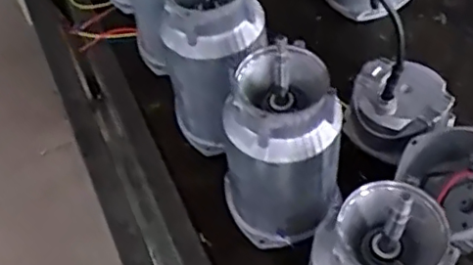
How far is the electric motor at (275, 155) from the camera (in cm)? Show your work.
Edges: (281, 37), (281, 248)
Real size ≈ 22.6 cm
Size in pixels = 248 - 37 = 211 px
Focal length ≈ 590 px
Depth = focal length * real size / size in pixels = 590 * 22.6 / 211 = 63.2 cm
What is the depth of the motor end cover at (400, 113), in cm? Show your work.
Edges: (344, 114), (453, 114)
Real size ≈ 14.0 cm
Size in pixels = 453 - 344 = 109 px
Depth = focal length * real size / size in pixels = 590 * 14.0 / 109 = 75.8 cm
